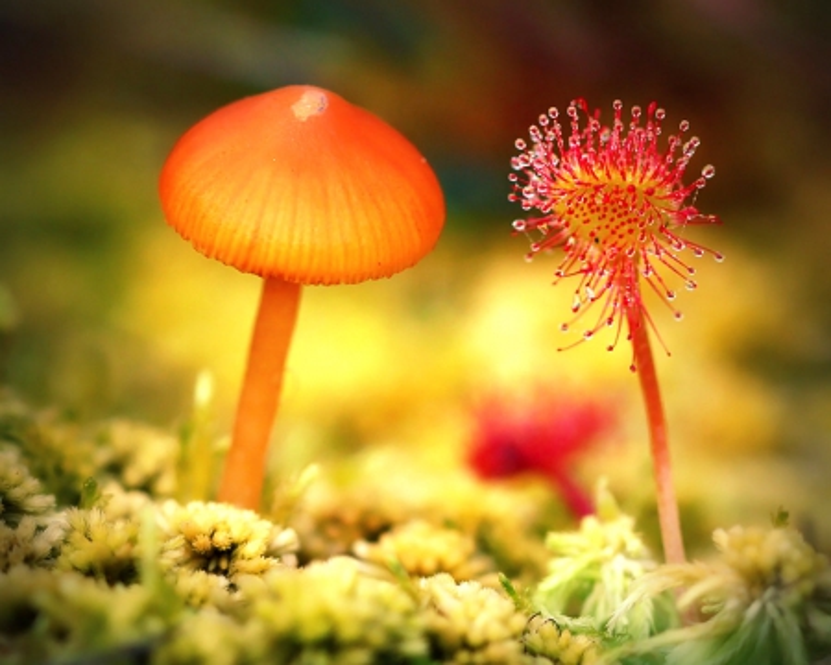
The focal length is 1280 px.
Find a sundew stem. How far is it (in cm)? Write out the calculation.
Location: (658, 440)
Edges: (638, 311), (676, 562)
Size in the image = √((676 - 638)² + (562 - 311)²) = 254 px
True size ≈ 2.1 cm
Depth = focal length × true size / size in the image = 1280 × 2.1 / 254 = 10.6 cm
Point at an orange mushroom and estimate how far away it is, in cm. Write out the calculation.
Location: (296, 226)
Edges: (229, 499), (325, 93)
Size in the image = √((325 - 229)² + (499 - 93)²) = 417 px
True size ≈ 3.4 cm
Depth = focal length × true size / size in the image = 1280 × 3.4 / 417 = 10.4 cm
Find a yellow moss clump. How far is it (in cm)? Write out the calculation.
Location: (222, 540)
Edges: (161, 532), (296, 549)
Size in the image = √((296 - 161)² + (549 - 532)²) = 136 px
True size ≈ 1.1 cm
Depth = focal length × true size / size in the image = 1280 × 1.1 / 136 = 10.4 cm
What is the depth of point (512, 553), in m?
0.13
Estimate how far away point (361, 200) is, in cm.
10.3
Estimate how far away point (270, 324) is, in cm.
11.4
